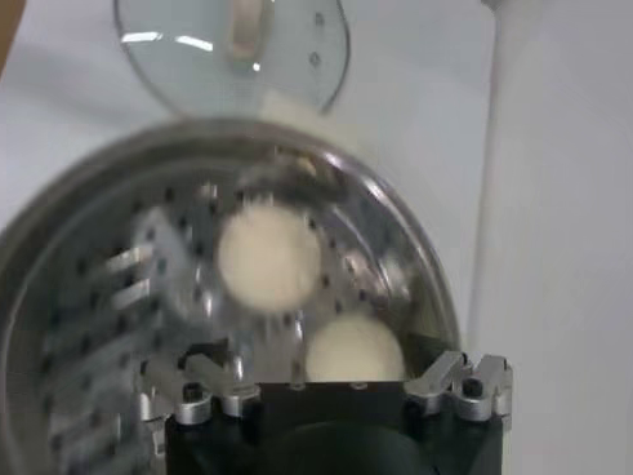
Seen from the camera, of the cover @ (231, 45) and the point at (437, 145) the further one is the point at (437, 145).
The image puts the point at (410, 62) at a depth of 603 millimetres.
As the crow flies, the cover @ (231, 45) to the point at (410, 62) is 258 millimetres.
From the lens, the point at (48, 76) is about 440 millimetres away.
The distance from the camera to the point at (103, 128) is 451 millimetres.
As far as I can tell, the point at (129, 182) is 293 millimetres from the camera.
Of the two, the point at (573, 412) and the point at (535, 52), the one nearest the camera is the point at (573, 412).
